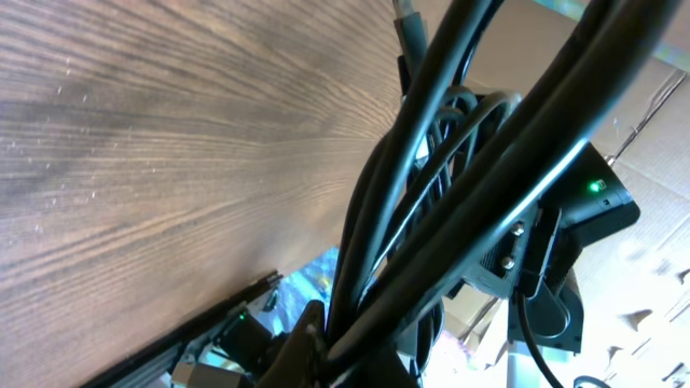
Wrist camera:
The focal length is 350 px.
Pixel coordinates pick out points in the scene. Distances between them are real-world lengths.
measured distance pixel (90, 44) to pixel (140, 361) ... 14.2 inches
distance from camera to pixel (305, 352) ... 2.5 inches
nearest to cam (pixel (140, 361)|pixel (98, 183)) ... pixel (98, 183)
